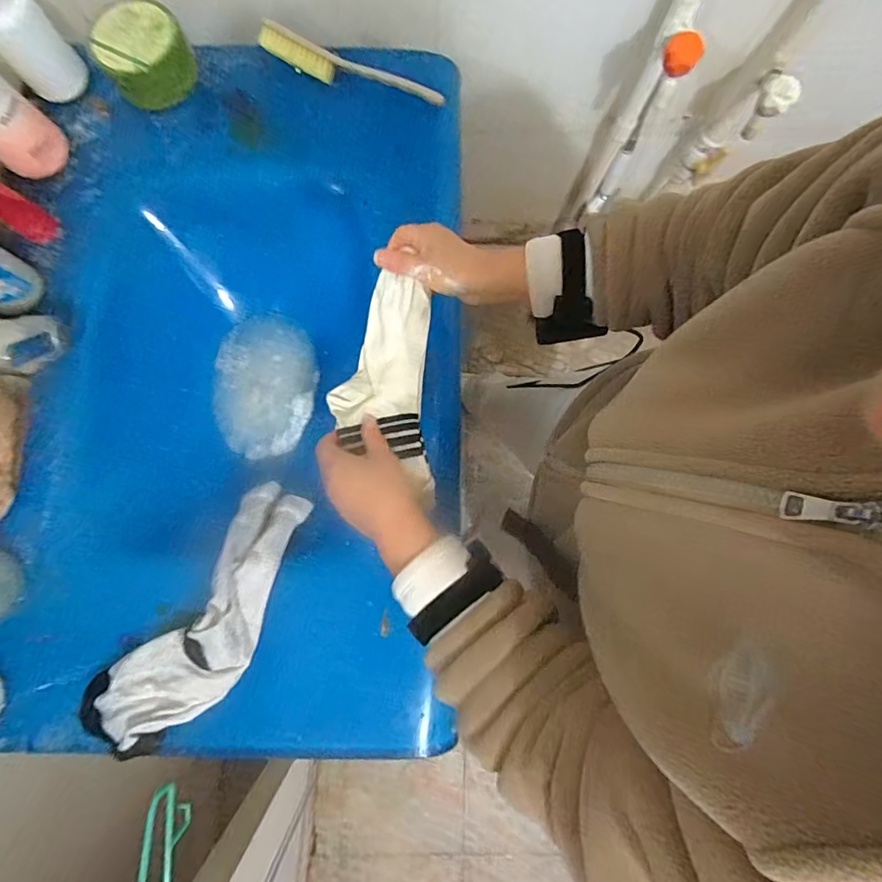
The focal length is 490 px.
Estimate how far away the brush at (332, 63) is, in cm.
57.8
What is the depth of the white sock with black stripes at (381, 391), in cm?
49.4
